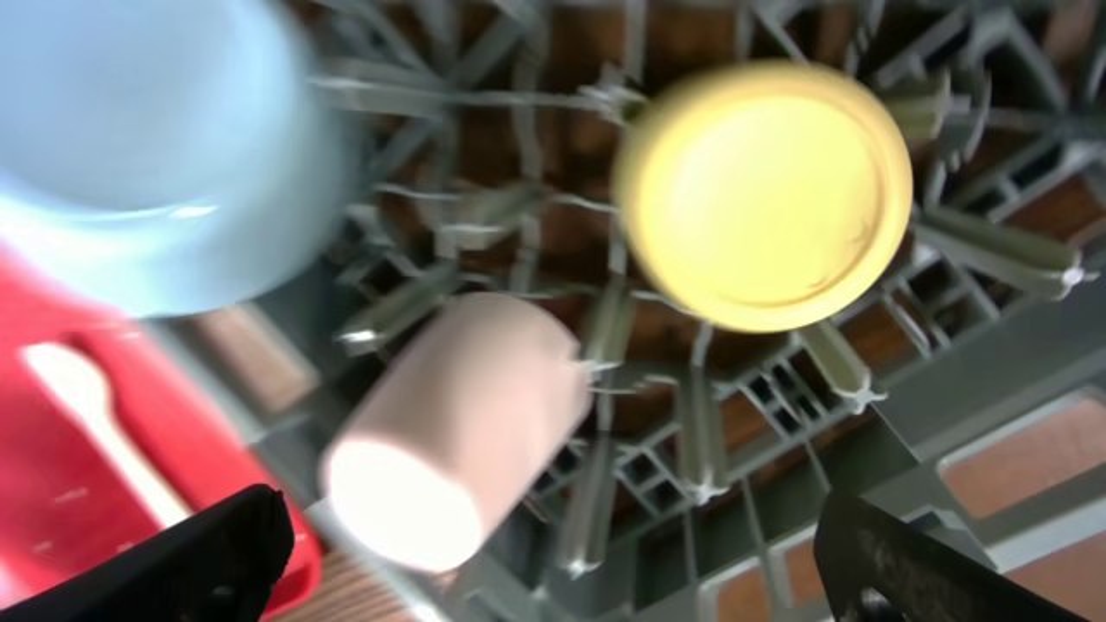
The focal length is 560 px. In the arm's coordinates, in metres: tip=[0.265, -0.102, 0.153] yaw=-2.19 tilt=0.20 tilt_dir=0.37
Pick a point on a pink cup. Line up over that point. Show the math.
Pink cup: pixel (470, 413)
Spot straight below the gripper: (592, 347)
Offset right in the picture ≈ -0.037 m
Offset up in the picture ≈ -0.024 m
Picture right, in the arm's axes = (cos(yaw), sin(yaw)) = (cos(-2.19), sin(-2.19)) = (-0.580, -0.814)
Picture up, in the arm's axes = (-sin(yaw), cos(yaw)) = (0.814, -0.580)
Move = offset right · picture right + offset up · picture up = -0.037 · (-0.580, -0.814) + (-0.024) · (0.814, -0.580) = (0.002, 0.044) m
Target = tip + move = (0.265, -0.102) + (0.002, 0.044) = (0.267, -0.058) m
Distance to move = √(0.002² + 0.044²) = 0.044 m
Lined up before the move (within 0.02 m)? 0.044 ≥ 0.02, so no
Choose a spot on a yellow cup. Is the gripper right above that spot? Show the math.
Yellow cup: pixel (762, 166)
Spot straight below the gripper: (592, 347)
Offset right in the picture ≈ 0.037 m
Offset up in the picture ≈ 0.056 m
Picture right, in the arm's axes = (cos(yaw), sin(yaw)) = (cos(-2.19), sin(-2.19)) = (-0.580, -0.814)
Picture up, in the arm's axes = (-sin(yaw), cos(yaw)) = (0.814, -0.580)
Move = offset right · picture right + offset up · picture up = 0.037 · (-0.580, -0.814) + 0.056 · (0.814, -0.580) = (0.024, -0.063) m
Target = tip + move = (0.265, -0.102) + (0.024, -0.063) = (0.289, -0.165) m
Distance to move = √(0.024² + (-0.063)²) = 0.067 m
Lined up (within 0.02 m)? 0.067 ≥ 0.02, so no
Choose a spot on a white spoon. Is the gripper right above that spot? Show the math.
White spoon: pixel (63, 368)
Spot straight below the gripper: (592, 347)
Offset right in the picture ≈ -0.309 m
Offset up in the picture ≈ -0.071 m
Picture right, in the arm's axes = (cos(yaw), sin(yaw)) = (cos(-2.19), sin(-2.19)) = (-0.580, -0.814)
Picture up, in the arm's axes = (-sin(yaw), cos(yaw)) = (0.814, -0.580)
Move = offset right · picture right + offset up · picture up = -0.309 · (-0.580, -0.814) + (-0.071) · (0.814, -0.580) = (0.121, 0.293) m
Target = tip + move = (0.265, -0.102) + (0.121, 0.293) = (0.386, 0.191) m
Distance to move = √(0.121² + 0.293²) = 0.317 m
Lined up (within 0.02 m)? 0.317 ≥ 0.02, so no
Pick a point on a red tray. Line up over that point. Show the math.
Red tray: pixel (75, 519)
Spot straight below the gripper: (592, 347)
Offset right in the picture ≈ -0.353 m
Offset up in the picture ≈ -0.190 m
Picture right, in the arm's axes = (cos(yaw), sin(yaw)) = (cos(-2.19), sin(-2.19)) = (-0.580, -0.814)
Picture up, in the arm's axes = (-sin(yaw), cos(yaw)) = (0.814, -0.580)
Move = offset right · picture right + offset up · picture up = -0.353 · (-0.580, -0.814) + (-0.190) · (0.814, -0.580) = (0.050, 0.398) m
Target = tip + move = (0.265, -0.102) + (0.050, 0.398) = (0.315, 0.296) m
Distance to move = √(0.050² + 0.398²) = 0.401 m
Lined up before the move (within 0.02 m)? 0.401 ≥ 0.02, so no
